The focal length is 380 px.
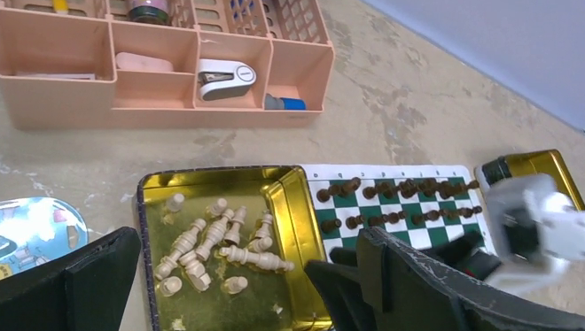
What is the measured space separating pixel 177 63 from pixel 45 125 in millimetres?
140

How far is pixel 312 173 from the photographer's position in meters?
0.47

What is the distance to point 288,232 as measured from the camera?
0.42m

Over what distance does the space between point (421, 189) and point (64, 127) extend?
1.412 feet

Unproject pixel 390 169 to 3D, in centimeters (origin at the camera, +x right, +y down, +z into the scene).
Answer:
(13.7, 0.6, 54.4)

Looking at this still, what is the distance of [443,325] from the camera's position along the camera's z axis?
8.3cm

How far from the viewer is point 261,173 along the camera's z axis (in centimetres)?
40.1

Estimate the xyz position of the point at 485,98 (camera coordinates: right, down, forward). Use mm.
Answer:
(361, -125, 734)

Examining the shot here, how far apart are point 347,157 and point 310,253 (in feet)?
0.55

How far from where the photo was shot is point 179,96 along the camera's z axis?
40.2 centimetres

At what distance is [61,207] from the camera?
329 millimetres

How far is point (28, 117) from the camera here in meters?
0.32

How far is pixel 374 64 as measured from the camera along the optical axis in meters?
0.62

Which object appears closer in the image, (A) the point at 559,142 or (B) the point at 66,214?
(B) the point at 66,214

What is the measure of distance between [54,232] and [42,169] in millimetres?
61

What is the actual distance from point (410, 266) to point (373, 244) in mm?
34

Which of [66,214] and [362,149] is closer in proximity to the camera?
[66,214]

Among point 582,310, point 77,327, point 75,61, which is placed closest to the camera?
point 77,327

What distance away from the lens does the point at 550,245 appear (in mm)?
174

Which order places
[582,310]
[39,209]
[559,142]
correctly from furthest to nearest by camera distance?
[559,142]
[582,310]
[39,209]

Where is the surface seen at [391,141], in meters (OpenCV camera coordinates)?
(0.144, -0.036, 0.568)

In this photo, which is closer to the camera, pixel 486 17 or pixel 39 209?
pixel 39 209
